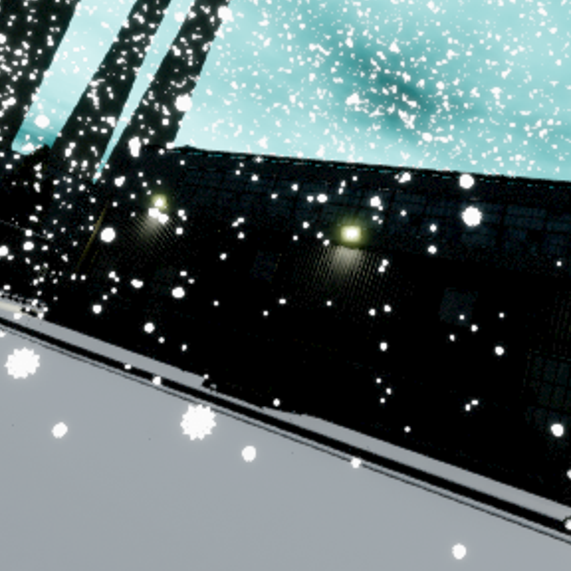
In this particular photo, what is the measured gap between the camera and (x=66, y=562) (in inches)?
166

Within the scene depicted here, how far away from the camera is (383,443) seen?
55.6ft

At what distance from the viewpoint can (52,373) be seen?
13500 millimetres

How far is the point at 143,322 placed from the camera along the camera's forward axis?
25113 millimetres

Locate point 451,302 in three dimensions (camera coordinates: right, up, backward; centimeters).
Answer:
(470, -46, -1753)

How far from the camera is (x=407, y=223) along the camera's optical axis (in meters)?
19.4

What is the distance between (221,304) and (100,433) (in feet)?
46.9

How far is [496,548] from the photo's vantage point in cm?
839

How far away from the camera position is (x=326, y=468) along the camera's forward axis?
11209mm

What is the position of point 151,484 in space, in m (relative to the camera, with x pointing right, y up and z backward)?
(-1.14, -1.79, -6.70)

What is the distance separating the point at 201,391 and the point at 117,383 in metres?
1.96

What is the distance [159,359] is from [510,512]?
48.3ft

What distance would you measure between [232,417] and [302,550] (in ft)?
30.6

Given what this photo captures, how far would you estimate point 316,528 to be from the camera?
6.76 meters

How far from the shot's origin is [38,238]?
184 feet

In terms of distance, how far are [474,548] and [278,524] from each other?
2970mm

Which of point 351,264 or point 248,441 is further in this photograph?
point 351,264

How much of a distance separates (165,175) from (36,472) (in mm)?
21950

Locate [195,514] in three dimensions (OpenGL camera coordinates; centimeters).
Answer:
(-67, -187, -603)

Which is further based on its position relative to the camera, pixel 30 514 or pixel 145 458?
pixel 145 458

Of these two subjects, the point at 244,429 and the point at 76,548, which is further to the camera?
the point at 244,429

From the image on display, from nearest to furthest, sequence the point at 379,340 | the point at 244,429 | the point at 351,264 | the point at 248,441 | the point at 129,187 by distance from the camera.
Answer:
the point at 248,441 → the point at 244,429 → the point at 379,340 → the point at 351,264 → the point at 129,187

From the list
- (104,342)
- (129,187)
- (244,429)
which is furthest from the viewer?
(129,187)
